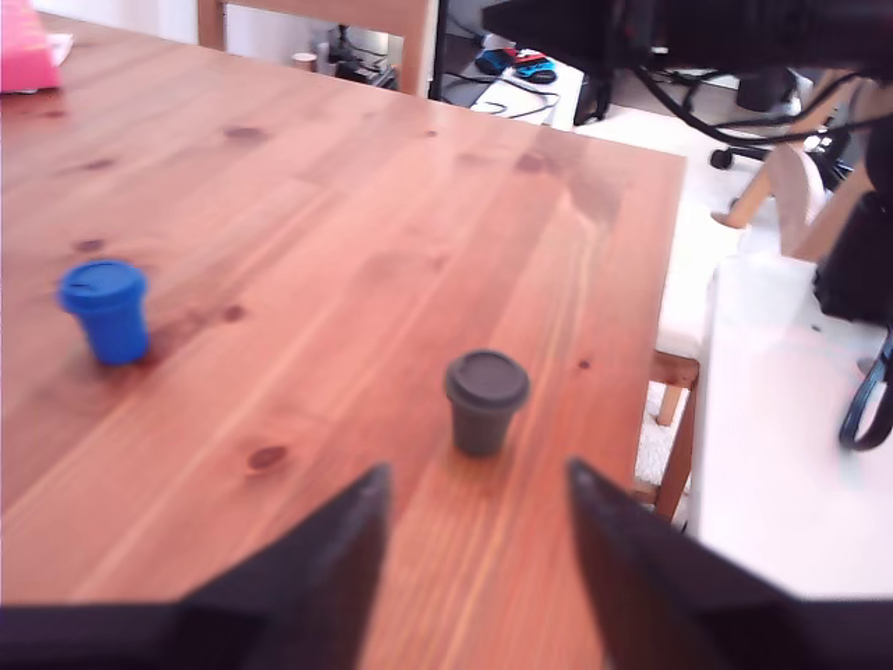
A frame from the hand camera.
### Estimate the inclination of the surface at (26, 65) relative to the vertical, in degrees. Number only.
1

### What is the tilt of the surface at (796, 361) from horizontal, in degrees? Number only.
6

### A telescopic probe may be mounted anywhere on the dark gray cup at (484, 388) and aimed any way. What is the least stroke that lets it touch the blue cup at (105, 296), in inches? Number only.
5.6

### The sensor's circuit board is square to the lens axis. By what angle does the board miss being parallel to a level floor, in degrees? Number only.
50

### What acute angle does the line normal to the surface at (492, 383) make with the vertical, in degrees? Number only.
2

